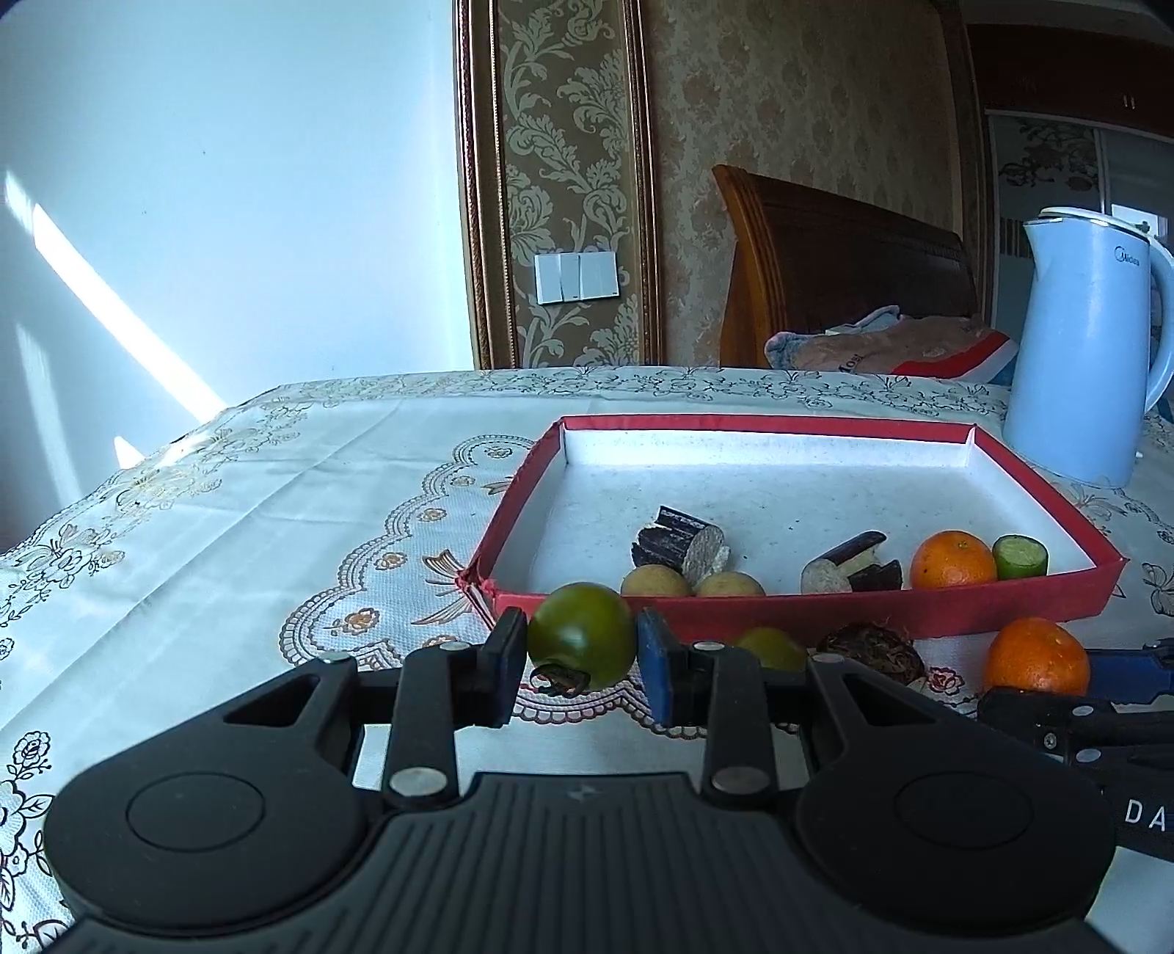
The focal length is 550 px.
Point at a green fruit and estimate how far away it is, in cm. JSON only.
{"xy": [582, 635], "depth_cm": 14.3}
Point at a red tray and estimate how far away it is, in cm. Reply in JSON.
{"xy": [918, 620], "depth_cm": 19.0}
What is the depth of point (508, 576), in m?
0.24
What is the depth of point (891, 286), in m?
1.51
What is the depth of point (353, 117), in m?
0.68
